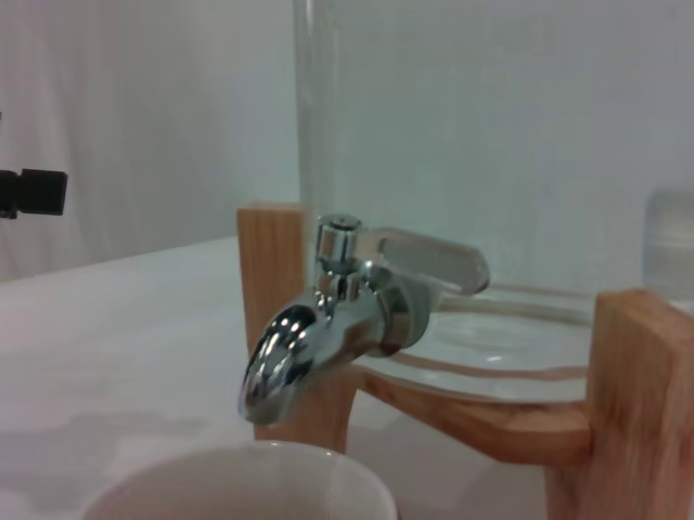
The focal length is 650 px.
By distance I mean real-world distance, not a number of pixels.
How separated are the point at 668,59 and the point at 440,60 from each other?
6.7cm

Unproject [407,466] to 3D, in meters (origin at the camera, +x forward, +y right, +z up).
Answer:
(0.373, 0.030, -0.115)

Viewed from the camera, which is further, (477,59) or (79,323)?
(79,323)

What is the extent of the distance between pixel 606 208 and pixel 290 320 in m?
0.105

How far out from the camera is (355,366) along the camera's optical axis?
245 mm

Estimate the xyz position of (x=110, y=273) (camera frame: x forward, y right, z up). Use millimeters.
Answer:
(685, -253, -10)

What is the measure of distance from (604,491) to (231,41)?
24.31 inches

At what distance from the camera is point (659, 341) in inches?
7.21

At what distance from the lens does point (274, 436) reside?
1.077 feet

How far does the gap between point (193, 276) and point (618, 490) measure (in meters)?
0.533

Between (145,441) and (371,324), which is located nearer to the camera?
(371,324)

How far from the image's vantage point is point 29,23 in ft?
3.186

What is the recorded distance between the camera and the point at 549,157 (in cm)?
19.9

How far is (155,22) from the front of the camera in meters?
0.775

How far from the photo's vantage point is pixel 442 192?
0.676 ft

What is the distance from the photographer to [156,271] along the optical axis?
0.688m

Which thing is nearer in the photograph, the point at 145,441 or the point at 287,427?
the point at 287,427

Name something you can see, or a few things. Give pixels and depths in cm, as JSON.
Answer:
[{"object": "faucet", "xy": [326, 330], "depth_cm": 20.1}]
